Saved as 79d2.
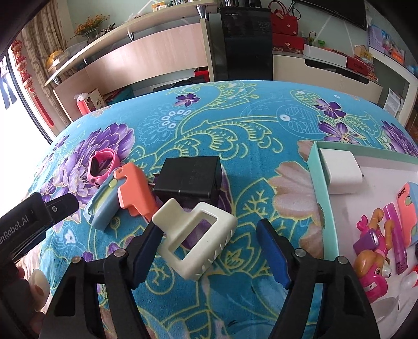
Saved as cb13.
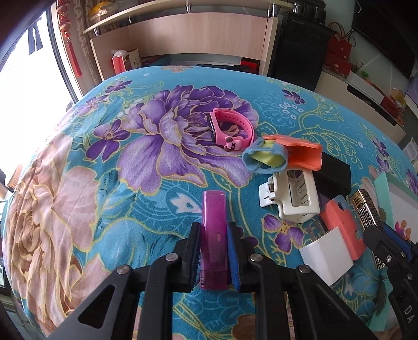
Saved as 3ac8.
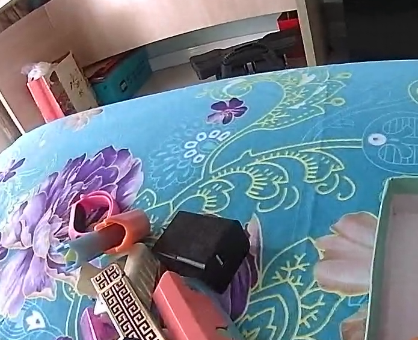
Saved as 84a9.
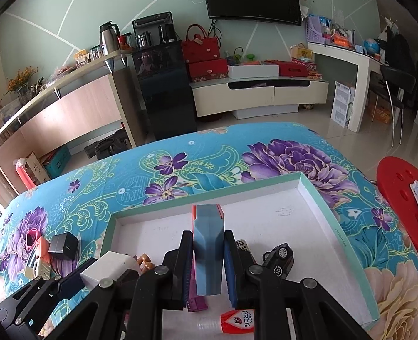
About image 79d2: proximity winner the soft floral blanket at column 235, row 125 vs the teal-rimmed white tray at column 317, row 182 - The teal-rimmed white tray.
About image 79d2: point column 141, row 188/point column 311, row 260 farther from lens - Point column 141, row 188.
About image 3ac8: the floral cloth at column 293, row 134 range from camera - 30.9 cm.
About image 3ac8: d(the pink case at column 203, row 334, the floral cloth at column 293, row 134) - 19.5 cm.
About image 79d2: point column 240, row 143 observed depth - 17.2 cm.
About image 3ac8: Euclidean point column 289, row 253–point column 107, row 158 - 25.5 cm.
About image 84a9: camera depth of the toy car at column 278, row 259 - 14.7 cm.
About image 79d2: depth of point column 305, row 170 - 14.1 cm.
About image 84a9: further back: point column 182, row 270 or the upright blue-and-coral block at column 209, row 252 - The upright blue-and-coral block at column 209, row 252.
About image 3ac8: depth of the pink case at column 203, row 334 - 16.7 cm.
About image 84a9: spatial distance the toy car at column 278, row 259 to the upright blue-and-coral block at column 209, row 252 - 8.7 cm.
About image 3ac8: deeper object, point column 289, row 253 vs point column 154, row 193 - Point column 154, row 193.
